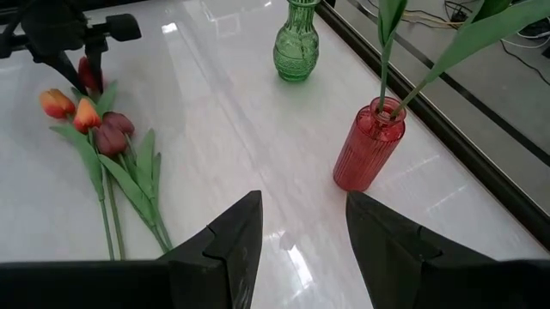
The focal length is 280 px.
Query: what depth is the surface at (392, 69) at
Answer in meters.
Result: About 0.488 m
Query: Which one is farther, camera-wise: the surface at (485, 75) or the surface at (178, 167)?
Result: The surface at (485, 75)
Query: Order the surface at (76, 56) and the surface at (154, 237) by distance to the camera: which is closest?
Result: The surface at (154, 237)
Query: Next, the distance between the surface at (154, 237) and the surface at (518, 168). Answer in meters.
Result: About 1.864 m
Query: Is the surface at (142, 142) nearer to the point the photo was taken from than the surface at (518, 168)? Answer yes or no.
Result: Yes
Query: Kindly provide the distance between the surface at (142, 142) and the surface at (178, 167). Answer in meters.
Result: About 0.071 m
